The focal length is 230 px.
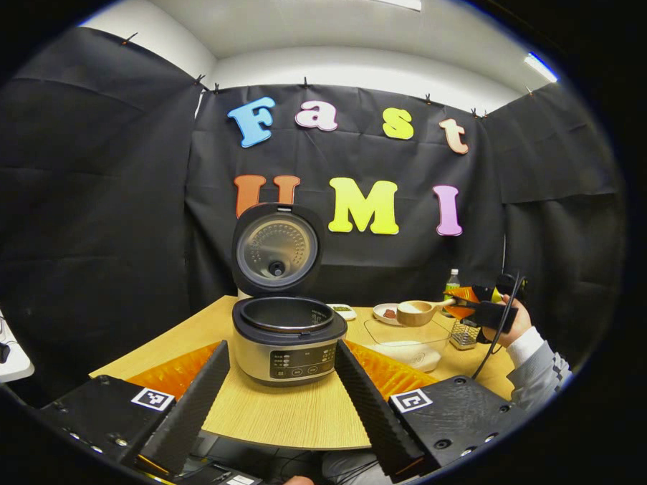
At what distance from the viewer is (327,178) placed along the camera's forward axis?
1077 millimetres

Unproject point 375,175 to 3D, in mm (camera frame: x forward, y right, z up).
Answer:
(1095, 272, 384)

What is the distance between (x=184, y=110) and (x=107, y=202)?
0.672 meters

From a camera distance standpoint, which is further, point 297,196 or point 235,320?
point 297,196

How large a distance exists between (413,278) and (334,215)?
531 millimetres

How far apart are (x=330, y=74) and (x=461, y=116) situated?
90.1 cm

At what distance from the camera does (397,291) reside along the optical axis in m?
1.076

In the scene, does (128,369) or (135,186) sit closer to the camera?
(128,369)

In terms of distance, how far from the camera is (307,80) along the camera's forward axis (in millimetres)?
1041

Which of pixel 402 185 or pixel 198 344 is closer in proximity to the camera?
pixel 198 344

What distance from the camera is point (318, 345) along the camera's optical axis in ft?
1.156

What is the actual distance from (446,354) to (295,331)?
46.0 cm

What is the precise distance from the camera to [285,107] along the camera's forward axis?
1.033 meters

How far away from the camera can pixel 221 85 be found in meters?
0.992

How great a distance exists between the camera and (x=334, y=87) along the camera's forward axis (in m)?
1.041

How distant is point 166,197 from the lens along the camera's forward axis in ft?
2.744

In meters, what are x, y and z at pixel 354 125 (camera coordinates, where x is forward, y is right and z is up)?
(1.072, 0.185, 0.705)
